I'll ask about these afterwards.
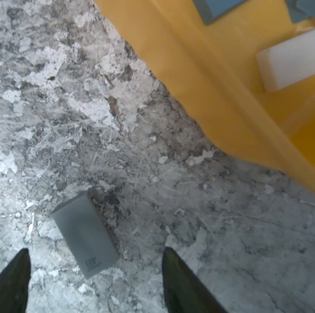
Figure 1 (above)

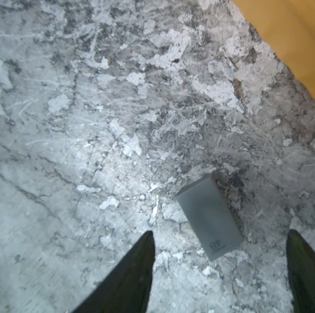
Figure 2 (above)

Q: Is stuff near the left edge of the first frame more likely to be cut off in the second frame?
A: No.
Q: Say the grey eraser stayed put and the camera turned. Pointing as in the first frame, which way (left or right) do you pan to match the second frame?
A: Left.
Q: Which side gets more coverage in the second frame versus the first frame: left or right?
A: Left.
